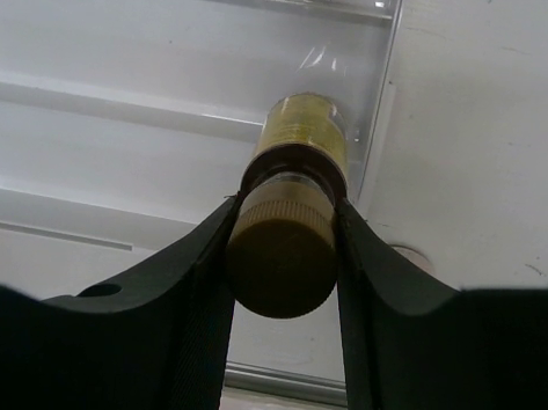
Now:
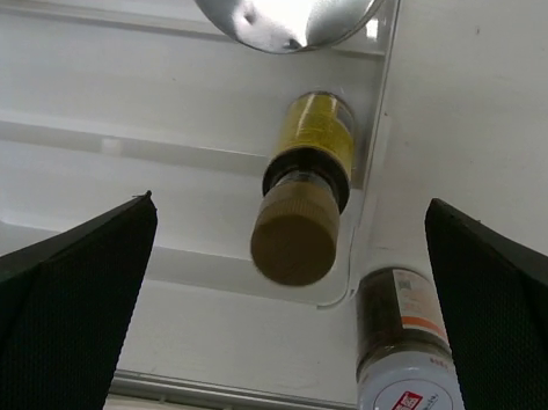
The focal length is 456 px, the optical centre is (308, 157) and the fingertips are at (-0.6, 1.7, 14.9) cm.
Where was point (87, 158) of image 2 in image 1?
[80, 122]
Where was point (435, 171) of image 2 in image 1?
[438, 148]
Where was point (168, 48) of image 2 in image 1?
[165, 7]
